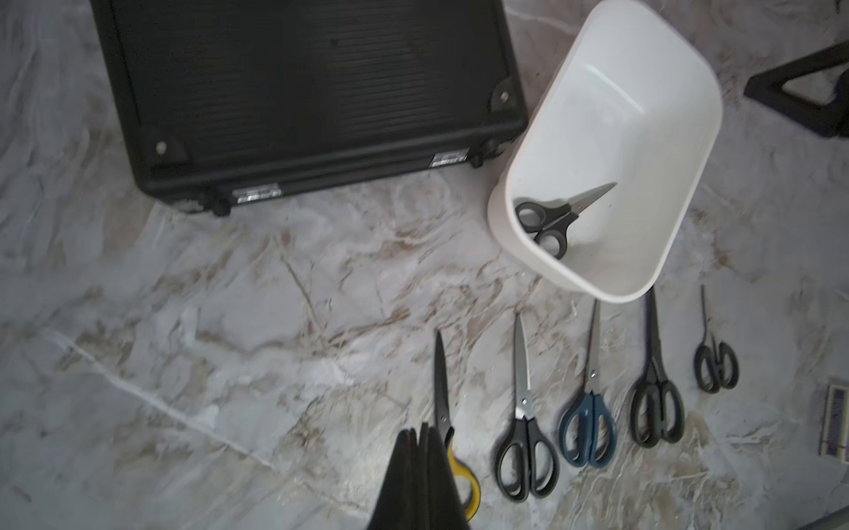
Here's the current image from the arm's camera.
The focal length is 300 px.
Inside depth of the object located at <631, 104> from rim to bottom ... 2.6 in
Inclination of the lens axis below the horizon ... 77°
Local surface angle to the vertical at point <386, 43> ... 87°
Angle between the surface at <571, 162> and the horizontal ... 2°
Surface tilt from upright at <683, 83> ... 5°
